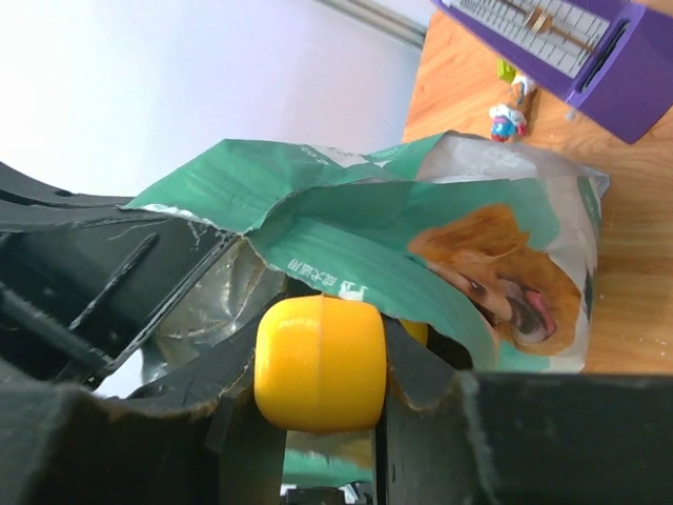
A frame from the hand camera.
[request] Estimate the camera's range to the spot at (121, 154). (in inches) Use a full sentence.
[reply] The distance from the camera to the spot at (121, 154) is 27.9 in.
[request] The spot at (261, 114) and the spot at (385, 397): which is further from the camera? Use a full sentence.
[reply] Between the spot at (385, 397) and the spot at (261, 114), the one that lies farther from the camera is the spot at (261, 114).
[request] Please tell me the depth of the spot at (567, 148) as seen from the camera. (in inches) Use a full sentence.
[reply] The camera sees the spot at (567, 148) at a depth of 17.1 in.
[request] please estimate depth for the spot at (27, 312)
(in inches) Use a full sentence.
[reply] The image puts the spot at (27, 312) at a depth of 6.7 in.
[request] How far is the spot at (575, 69) from me, looking through this camera in inches? Use a full sentence.
[reply] From the look of it, the spot at (575, 69) is 13.6 in from the camera.
[request] So how far away from us is the spot at (519, 45) in this picture in inches? Tell me briefly.
[reply] The scene depth at the spot at (519, 45) is 13.2 in.
